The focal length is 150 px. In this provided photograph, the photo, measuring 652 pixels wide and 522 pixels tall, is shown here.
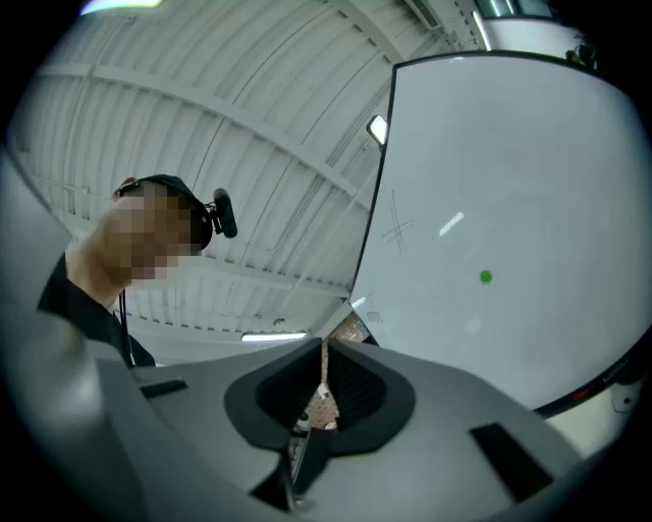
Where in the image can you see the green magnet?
(485,277)

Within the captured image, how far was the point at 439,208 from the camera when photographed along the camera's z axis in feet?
1.20

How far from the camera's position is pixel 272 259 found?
2108mm

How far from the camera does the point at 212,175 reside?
117.0 cm

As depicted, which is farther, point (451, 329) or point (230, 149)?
point (230, 149)

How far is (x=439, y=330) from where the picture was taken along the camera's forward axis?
1.401 feet

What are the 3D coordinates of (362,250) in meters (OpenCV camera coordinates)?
(0.181, -0.048, 0.758)

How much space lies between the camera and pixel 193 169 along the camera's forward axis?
1042mm

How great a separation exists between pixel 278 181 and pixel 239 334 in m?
3.10

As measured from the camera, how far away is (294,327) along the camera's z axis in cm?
359.2

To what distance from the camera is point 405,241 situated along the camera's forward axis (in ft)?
1.65

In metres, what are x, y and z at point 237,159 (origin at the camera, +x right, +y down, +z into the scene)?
(-0.831, -0.946, 1.191)

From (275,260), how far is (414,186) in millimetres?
2007

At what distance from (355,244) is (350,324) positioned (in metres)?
1.77

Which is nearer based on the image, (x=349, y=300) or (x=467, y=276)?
(x=467, y=276)

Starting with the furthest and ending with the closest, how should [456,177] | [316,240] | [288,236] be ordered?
[316,240]
[288,236]
[456,177]

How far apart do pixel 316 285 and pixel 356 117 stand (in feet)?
8.46

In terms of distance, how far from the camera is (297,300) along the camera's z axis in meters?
2.94
